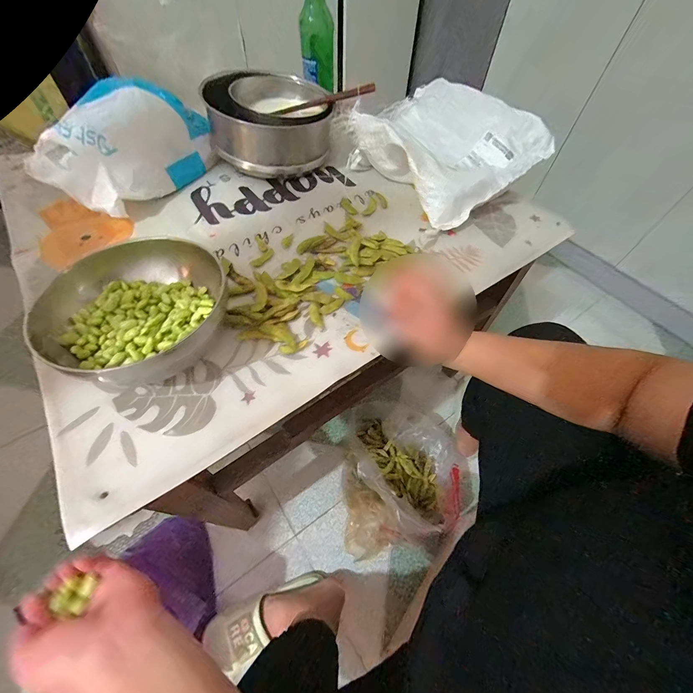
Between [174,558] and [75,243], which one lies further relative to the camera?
[174,558]

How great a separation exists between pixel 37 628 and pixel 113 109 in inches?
26.11

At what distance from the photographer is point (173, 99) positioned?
54.9cm

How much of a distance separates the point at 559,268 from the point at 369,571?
1.163 meters

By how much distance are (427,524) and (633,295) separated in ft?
3.530

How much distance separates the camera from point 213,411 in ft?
1.038

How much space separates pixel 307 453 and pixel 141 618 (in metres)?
0.566

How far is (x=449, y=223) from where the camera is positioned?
1.569ft

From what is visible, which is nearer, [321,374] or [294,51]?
[321,374]

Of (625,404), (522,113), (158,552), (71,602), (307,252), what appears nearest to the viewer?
(71,602)

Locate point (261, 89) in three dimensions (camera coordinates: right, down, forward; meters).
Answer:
(-0.161, -0.487, 0.581)

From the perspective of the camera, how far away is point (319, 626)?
0.497m

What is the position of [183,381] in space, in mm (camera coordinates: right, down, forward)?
(-177, 38, 332)

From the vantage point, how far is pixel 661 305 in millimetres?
1003

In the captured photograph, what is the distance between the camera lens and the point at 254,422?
314mm

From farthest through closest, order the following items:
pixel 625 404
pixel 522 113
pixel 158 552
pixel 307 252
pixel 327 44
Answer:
pixel 327 44 > pixel 158 552 > pixel 522 113 > pixel 307 252 > pixel 625 404

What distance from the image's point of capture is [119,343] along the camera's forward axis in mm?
309

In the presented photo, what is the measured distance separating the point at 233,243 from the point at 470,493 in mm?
749

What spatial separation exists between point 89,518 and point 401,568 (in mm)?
633

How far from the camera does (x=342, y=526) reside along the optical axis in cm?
71.2

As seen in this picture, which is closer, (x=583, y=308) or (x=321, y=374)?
(x=321, y=374)

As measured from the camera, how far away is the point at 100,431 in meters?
0.303

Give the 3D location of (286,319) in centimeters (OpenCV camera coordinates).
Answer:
(-7.3, -3.3, 37.7)
